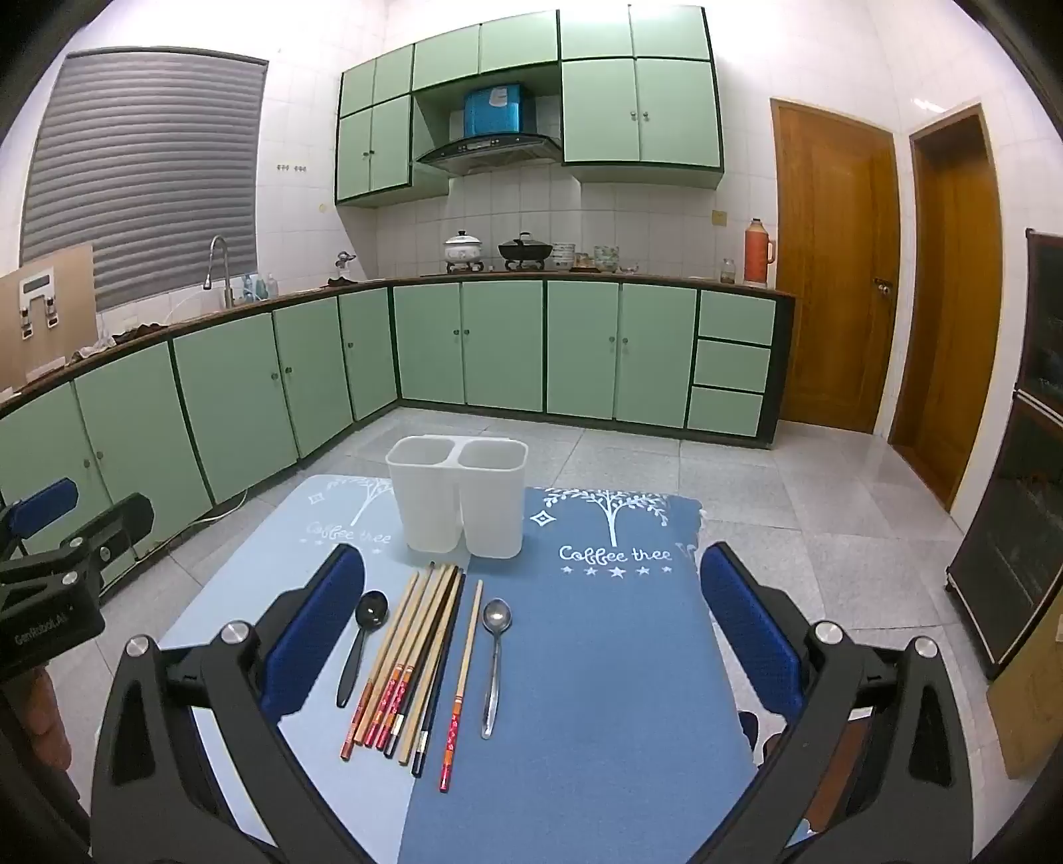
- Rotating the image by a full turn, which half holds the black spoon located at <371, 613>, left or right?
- Left
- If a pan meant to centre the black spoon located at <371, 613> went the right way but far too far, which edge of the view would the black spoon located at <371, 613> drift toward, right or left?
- Right
